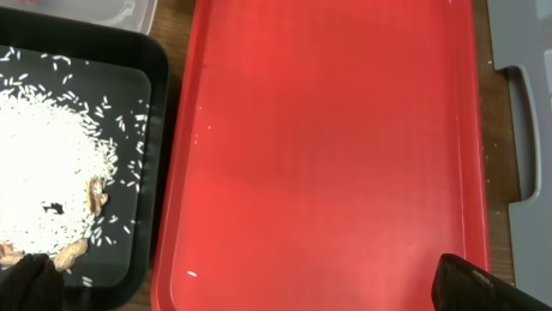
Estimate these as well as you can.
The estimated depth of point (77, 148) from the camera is 27 centimetres.
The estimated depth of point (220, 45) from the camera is 33 centimetres.
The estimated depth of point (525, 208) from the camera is 41 centimetres.
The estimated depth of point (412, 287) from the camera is 35 centimetres.
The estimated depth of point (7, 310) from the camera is 7 centimetres.
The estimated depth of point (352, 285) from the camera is 33 centimetres.
